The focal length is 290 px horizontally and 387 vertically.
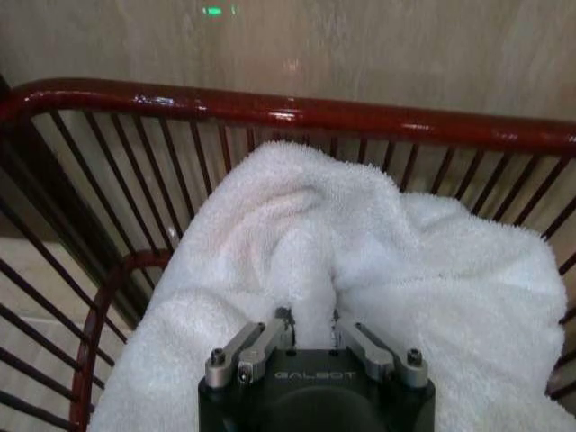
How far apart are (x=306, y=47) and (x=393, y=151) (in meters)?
0.080

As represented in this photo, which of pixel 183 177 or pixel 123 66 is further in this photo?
pixel 183 177

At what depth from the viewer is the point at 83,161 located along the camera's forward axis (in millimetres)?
226

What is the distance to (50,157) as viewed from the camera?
243mm

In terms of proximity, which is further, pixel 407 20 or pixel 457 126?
pixel 457 126

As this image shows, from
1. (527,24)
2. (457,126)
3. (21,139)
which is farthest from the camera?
(21,139)

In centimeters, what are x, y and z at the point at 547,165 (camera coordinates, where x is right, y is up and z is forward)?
(16.4, 2.7, 19.0)

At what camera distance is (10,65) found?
199 millimetres

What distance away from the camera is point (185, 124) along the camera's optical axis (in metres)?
0.204

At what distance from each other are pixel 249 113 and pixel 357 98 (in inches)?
2.66

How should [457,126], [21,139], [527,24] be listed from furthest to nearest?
[21,139] > [457,126] > [527,24]

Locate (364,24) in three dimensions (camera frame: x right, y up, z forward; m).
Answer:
(0.038, 0.078, 0.156)

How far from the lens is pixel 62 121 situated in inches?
8.05

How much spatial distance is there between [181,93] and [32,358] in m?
0.566

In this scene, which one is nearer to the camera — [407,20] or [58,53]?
[407,20]

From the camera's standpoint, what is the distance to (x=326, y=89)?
0.182 meters

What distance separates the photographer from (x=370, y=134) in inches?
7.12

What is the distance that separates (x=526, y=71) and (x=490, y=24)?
0.108 feet

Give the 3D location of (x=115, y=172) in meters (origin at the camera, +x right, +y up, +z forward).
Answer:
(-0.141, 0.029, 0.231)

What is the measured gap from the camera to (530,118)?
0.174m

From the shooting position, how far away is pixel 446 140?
17.8 cm

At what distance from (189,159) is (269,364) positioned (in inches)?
5.54

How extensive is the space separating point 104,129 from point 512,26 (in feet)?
0.839
